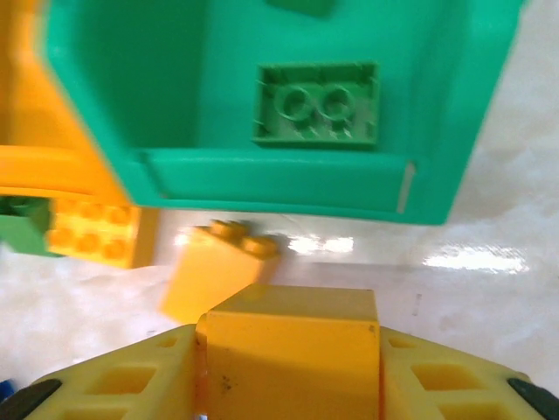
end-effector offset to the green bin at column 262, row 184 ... 0.7 centimeters to the left, 2.9 centimeters up, 4.5 centimeters forward
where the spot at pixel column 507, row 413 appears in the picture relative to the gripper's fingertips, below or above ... below
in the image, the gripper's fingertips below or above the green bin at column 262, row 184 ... below
